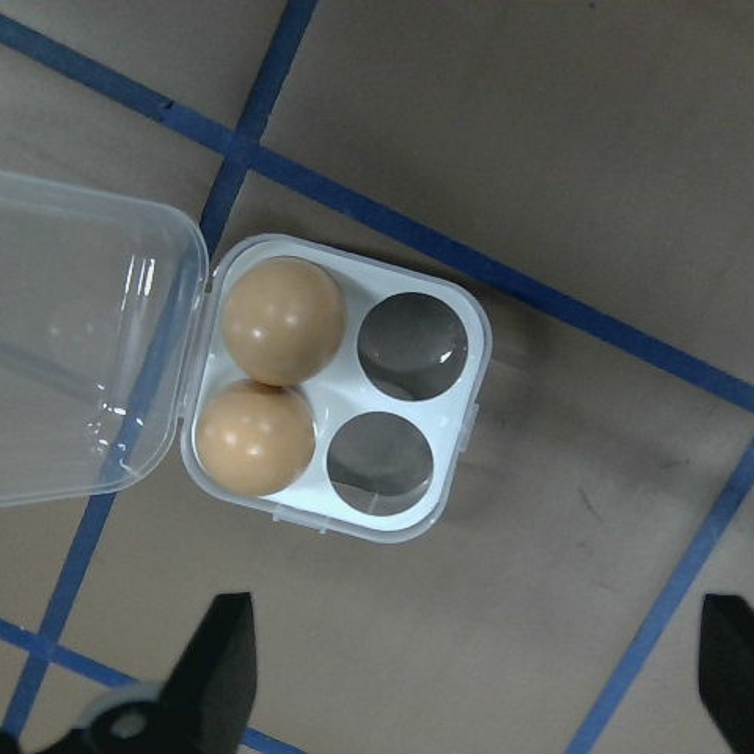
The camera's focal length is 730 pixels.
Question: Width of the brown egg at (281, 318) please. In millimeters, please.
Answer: I'd put it at 42 millimeters.

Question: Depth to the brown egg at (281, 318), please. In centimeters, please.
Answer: It's roughly 23.5 centimeters from the lens.

